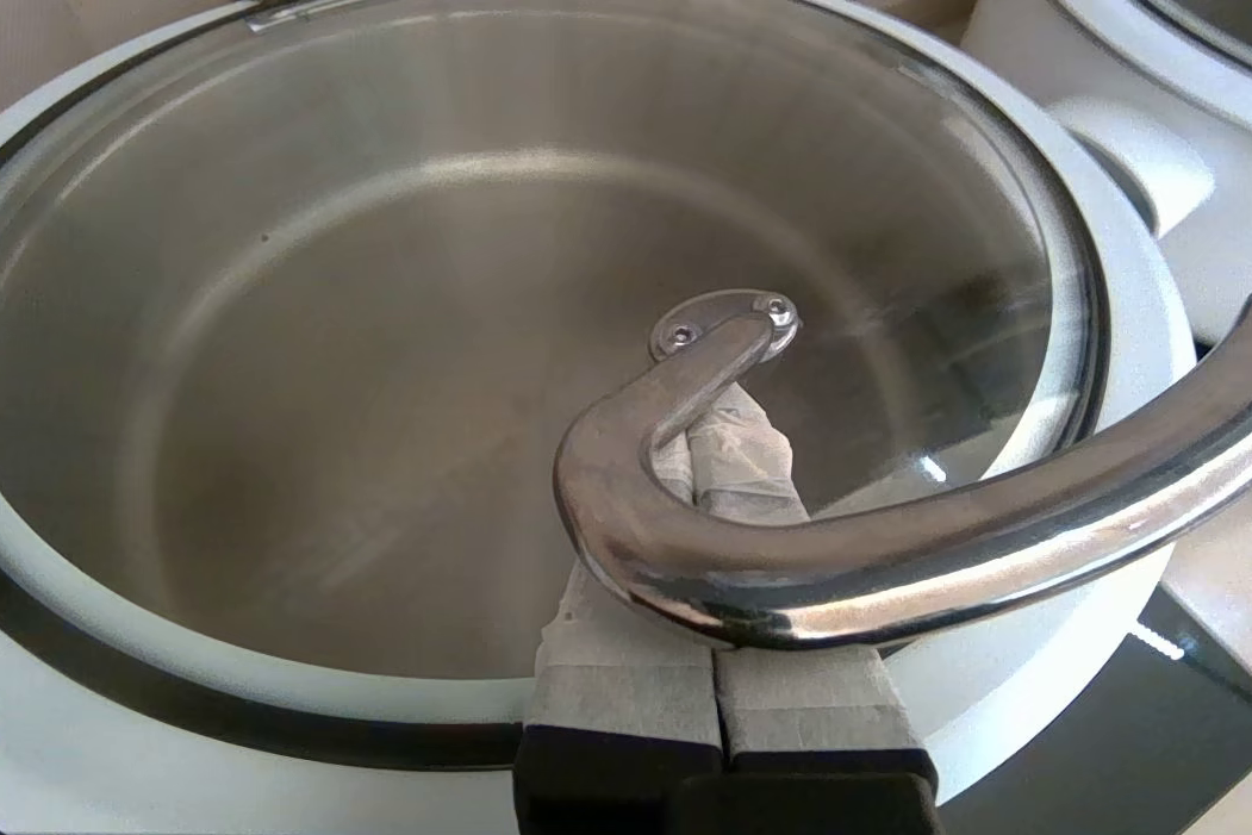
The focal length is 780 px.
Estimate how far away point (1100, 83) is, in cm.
33.7
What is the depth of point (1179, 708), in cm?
29.5
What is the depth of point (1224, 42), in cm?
30.4
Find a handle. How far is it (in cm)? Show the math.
Position in the image: (1147, 159)
Endpoints: (1094, 97), (1191, 212)
Apparent span = sqrt((1191 - 1094)^2 + (212 - 97)^2) = 150 px
Actual span ≈ 6.5 cm
Depth = focal length * actual span / apparent span = 780 * 6.5 / 150 = 33.8 cm
